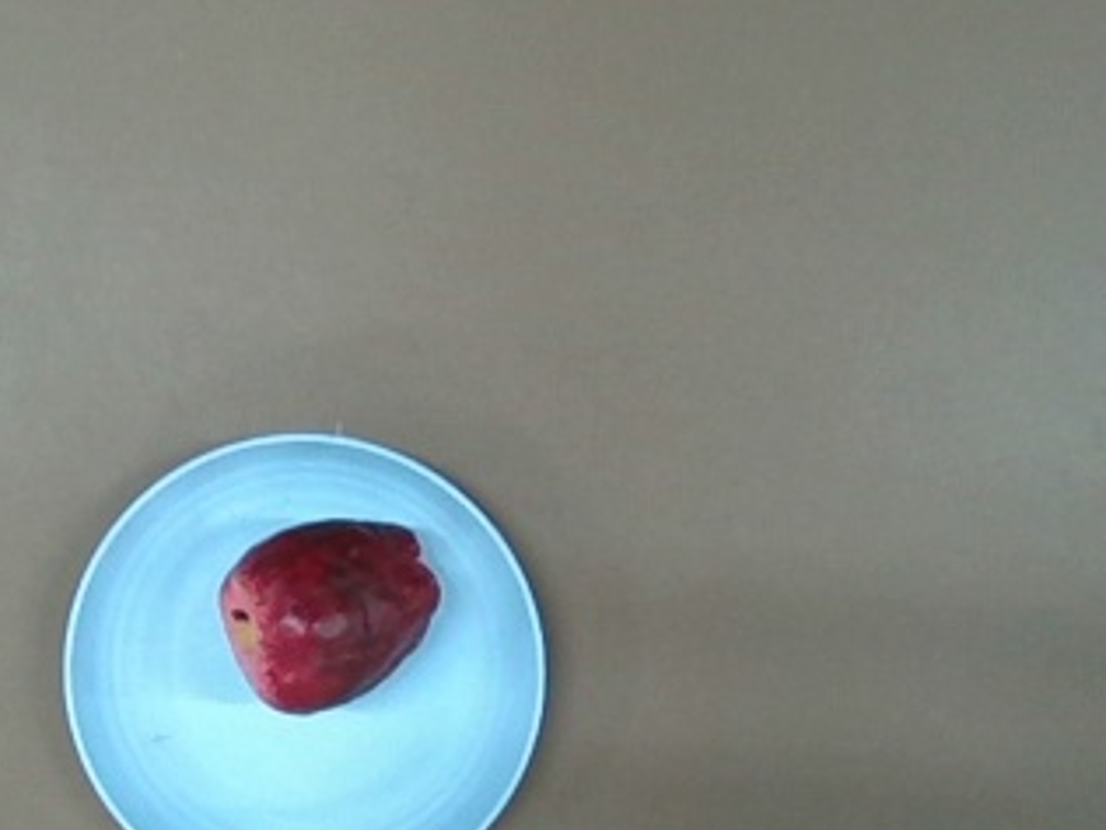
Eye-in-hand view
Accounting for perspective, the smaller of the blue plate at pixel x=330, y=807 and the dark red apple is the dark red apple.
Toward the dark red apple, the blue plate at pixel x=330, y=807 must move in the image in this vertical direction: up.
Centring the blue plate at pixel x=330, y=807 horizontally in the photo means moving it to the right.
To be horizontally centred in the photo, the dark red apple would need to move right.
